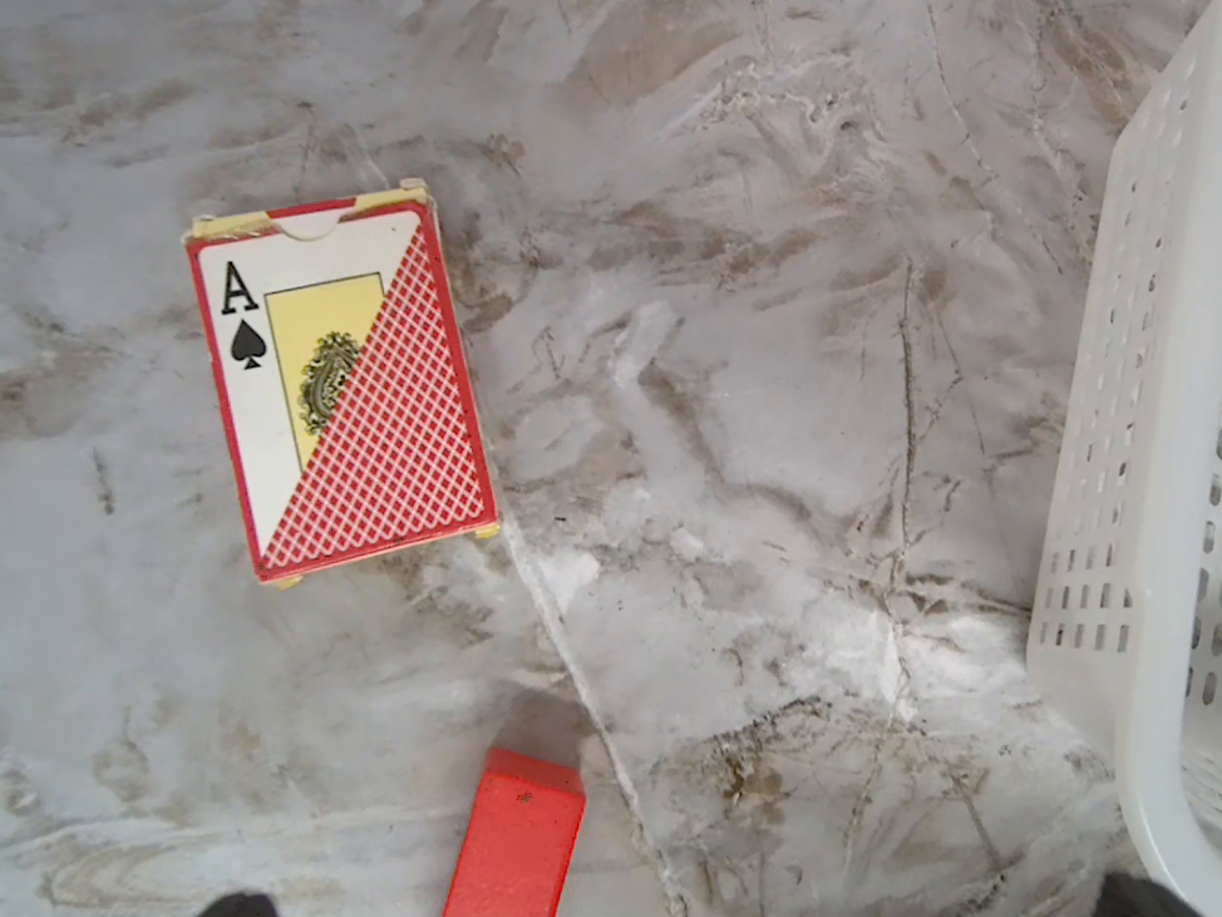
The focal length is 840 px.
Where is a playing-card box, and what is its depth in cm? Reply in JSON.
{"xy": [348, 408], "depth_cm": 22.9}
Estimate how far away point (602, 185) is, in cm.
26.9
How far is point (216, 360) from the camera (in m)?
0.22
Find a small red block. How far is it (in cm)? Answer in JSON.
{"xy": [532, 800], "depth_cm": 21.9}
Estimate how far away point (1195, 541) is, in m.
0.18
